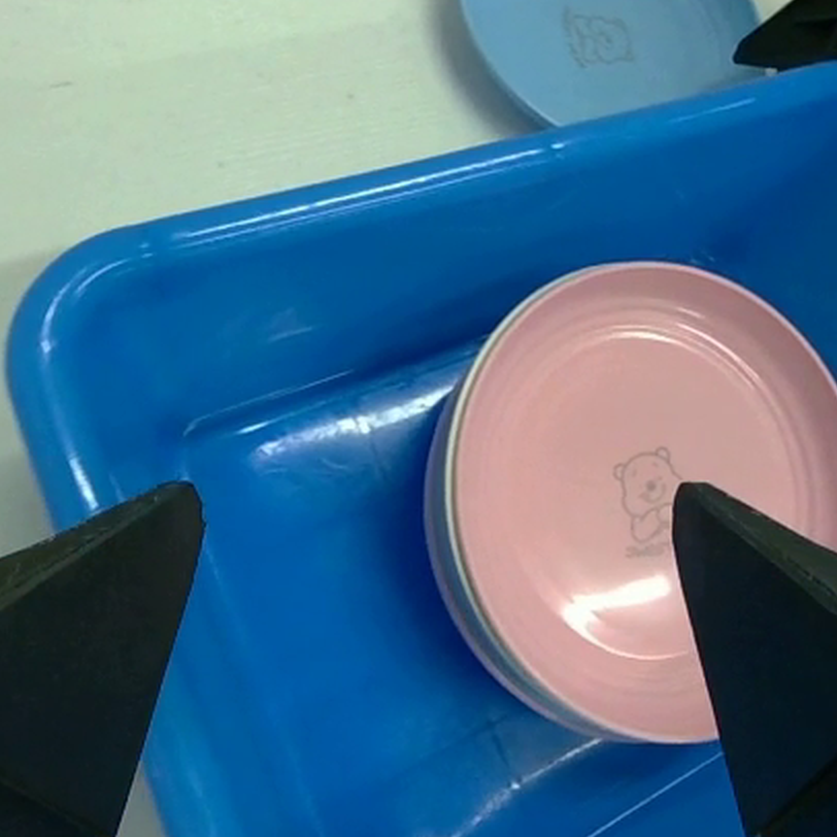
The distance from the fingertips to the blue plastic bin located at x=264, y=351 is 8 inches.
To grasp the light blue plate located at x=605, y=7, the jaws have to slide right.
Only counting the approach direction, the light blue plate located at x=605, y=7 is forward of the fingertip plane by 17 inches.
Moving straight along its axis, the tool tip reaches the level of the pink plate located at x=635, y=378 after 6 inches.
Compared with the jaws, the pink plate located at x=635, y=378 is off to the right.
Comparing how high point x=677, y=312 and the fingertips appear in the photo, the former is higher.
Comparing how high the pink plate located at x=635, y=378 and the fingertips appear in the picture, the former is higher.
